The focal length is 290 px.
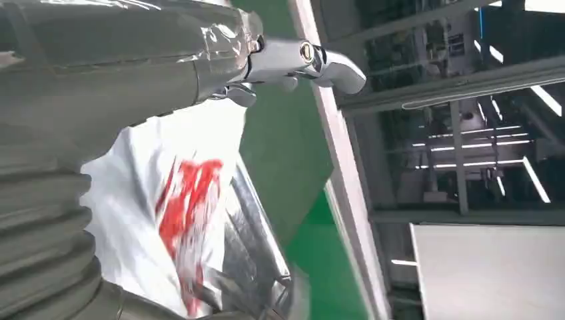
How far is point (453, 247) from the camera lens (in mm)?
2538

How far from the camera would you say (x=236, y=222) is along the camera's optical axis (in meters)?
0.35

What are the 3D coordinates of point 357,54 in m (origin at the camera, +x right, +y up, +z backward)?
(0.588, 0.898, -2.383)

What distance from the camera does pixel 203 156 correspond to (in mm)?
311

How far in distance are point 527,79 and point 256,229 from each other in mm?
2310

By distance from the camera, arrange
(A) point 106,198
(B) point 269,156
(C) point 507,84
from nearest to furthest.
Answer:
(A) point 106,198 < (B) point 269,156 < (C) point 507,84

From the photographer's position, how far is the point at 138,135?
252mm

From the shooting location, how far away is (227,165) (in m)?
0.34

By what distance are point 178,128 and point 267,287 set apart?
0.805ft

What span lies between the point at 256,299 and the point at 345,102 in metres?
2.37

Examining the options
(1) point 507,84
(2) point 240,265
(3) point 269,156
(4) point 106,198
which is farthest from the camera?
(1) point 507,84

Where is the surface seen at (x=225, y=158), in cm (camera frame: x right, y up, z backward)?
(-7.2, 0.4, -33.4)

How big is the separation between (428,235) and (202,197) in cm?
275.1

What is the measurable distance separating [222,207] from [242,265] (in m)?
0.09

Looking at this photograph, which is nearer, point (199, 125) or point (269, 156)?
point (199, 125)

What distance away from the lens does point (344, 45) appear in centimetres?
236.8

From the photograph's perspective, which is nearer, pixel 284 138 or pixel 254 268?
pixel 254 268

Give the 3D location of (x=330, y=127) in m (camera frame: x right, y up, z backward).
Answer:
(0.364, 0.293, -2.427)

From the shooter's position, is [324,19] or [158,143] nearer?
[158,143]

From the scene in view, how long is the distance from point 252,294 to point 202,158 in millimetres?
193

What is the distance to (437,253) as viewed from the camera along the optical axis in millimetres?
2609

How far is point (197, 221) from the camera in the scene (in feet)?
1.00

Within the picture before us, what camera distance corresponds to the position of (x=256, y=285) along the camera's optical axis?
0.38 meters
